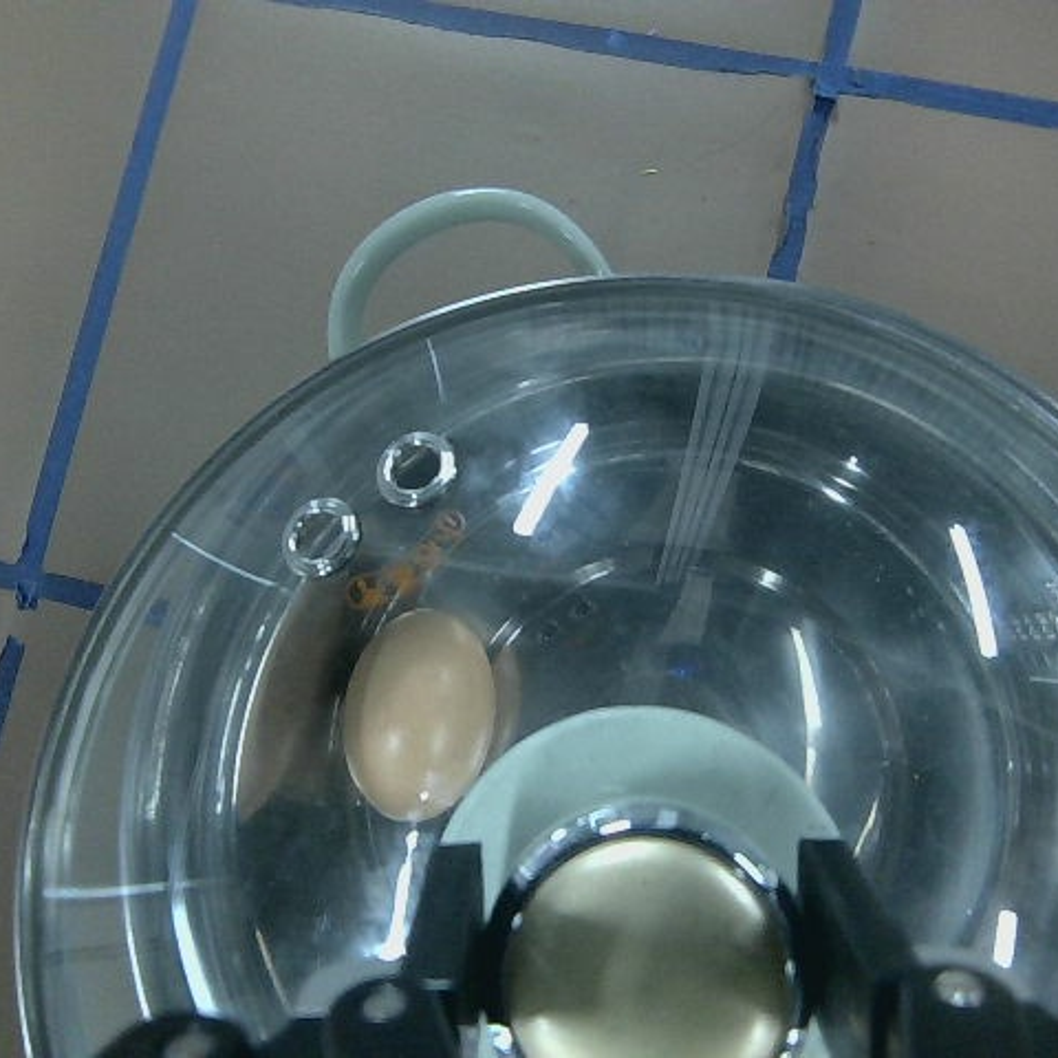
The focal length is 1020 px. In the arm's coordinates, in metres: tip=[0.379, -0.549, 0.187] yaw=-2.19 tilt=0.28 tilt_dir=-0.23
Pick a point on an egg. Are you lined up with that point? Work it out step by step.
Egg: at (417, 706)
Spot straight below the gripper: (639, 905)
Offset right in the image ~ -0.063 m
Offset up in the image ~ 0.030 m
Image right, in the arm's axes = (cos(yaw), sin(yaw)) = (cos(-2.19), sin(-2.19)) = (-0.580, -0.814)
Image up, in the arm's axes = (-sin(yaw), cos(yaw)) = (0.814, -0.580)
Move = offset right * image right + offset up * image up = -0.063 * (-0.580, -0.814) + 0.030 * (0.814, -0.580) = (0.061, 0.034) m
Target = tip + move = (0.379, -0.549) + (0.061, 0.034) = (0.440, -0.515) m
Distance to move = sqrt(0.061**2 + 0.034**2) = 0.070 m
Lined up (within 0.02 m)? 0.070 >= 0.02, so no
